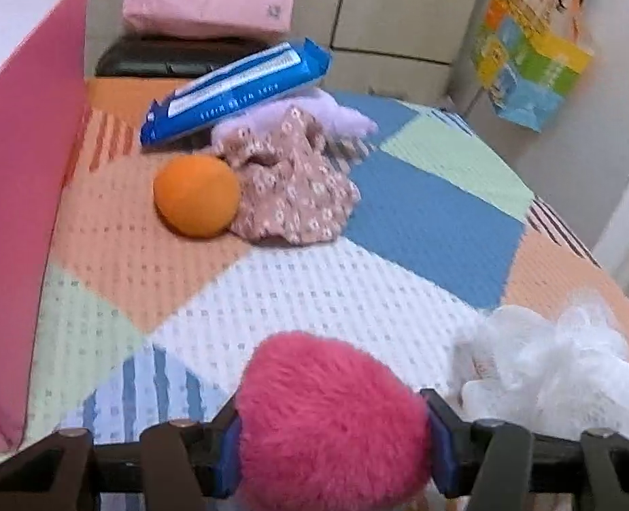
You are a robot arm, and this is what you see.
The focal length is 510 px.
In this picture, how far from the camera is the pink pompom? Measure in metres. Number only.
0.119
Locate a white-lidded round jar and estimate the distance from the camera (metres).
no white-lidded round jar in view
